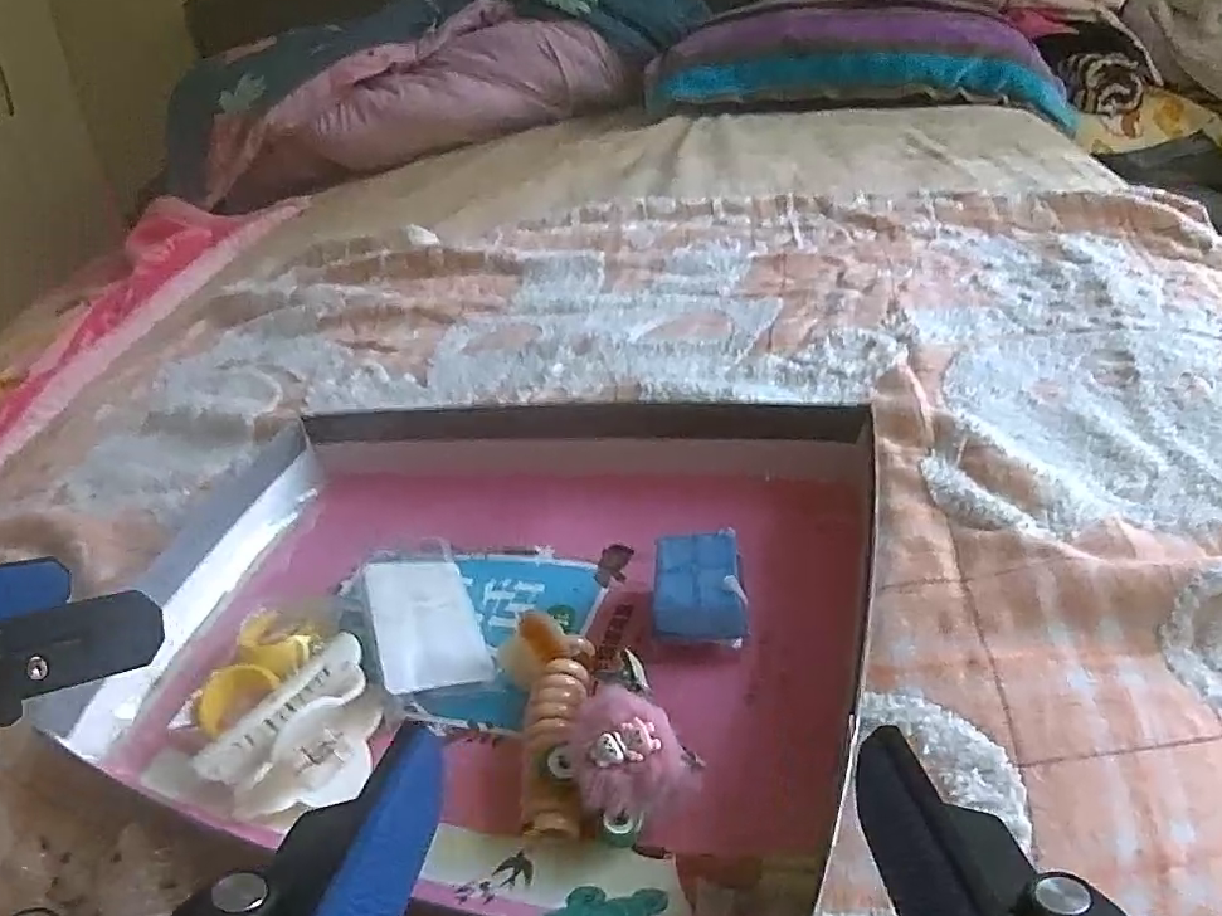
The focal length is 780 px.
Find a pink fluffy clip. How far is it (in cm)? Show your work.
Position in the image: (631, 766)
Edge pixels: (601, 686), (648, 819)
Size in the image = sqrt((648 - 601)**2 + (819 - 686)**2) = 141 px
Real size ~ 3.9 cm
Distance = focal length * real size / size in the image = 780 * 3.9 / 141 = 21.6 cm
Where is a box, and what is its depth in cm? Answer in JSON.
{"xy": [554, 506], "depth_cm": 34.3}
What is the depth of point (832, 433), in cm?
31.2
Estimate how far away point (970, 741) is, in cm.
21.4
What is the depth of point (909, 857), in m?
0.09
